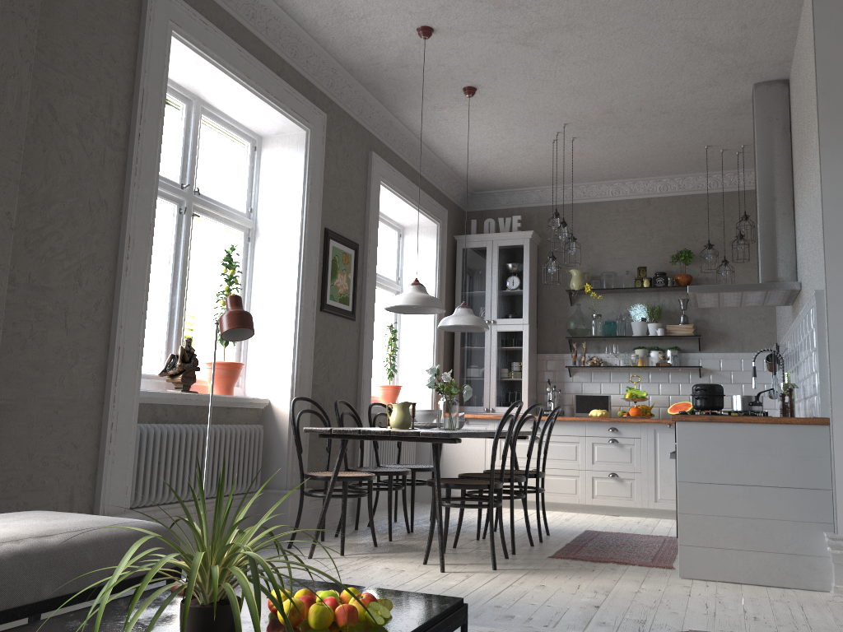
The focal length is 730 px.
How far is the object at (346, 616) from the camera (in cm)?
172.9
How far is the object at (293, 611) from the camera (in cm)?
173.0
